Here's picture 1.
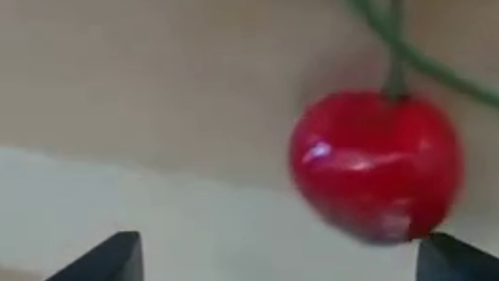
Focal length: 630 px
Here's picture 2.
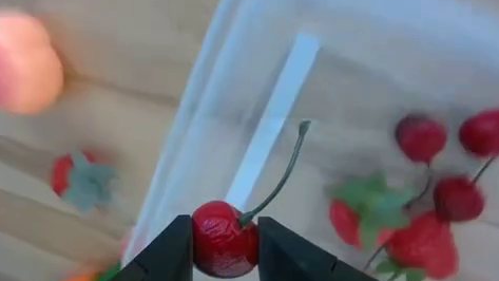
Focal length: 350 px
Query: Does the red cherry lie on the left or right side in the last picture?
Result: right
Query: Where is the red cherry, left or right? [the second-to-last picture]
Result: right
